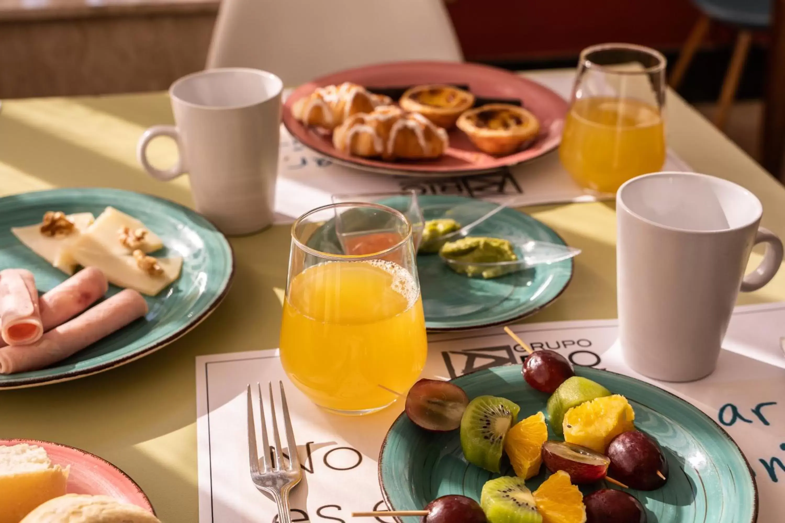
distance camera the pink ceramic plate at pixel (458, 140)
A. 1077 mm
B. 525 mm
A

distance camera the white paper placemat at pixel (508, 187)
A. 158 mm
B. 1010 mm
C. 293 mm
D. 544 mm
B

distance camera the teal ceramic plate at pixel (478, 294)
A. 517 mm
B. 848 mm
B

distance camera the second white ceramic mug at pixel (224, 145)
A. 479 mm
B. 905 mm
B

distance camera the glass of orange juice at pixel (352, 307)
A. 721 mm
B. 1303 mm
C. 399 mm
A

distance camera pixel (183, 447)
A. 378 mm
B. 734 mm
B

